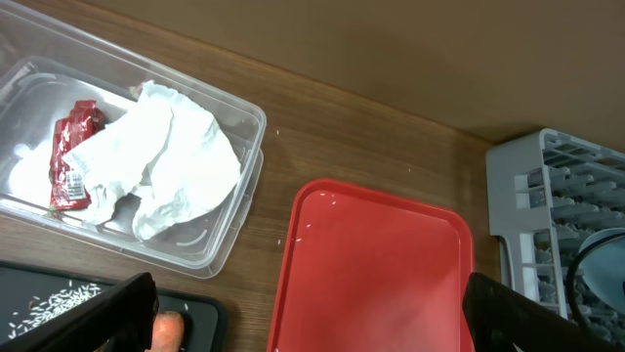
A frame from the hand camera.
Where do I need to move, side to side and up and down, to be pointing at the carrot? 15cm to the left and 22cm down.
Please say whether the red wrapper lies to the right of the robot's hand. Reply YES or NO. NO.
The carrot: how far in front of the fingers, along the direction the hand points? About 15cm.
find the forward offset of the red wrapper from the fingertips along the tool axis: About 28cm.
